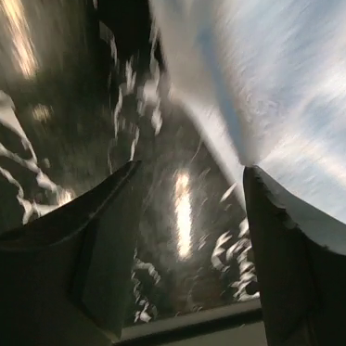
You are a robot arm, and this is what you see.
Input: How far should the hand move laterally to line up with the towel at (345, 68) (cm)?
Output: right 7.6
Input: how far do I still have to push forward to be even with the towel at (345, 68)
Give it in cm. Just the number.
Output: 5.9
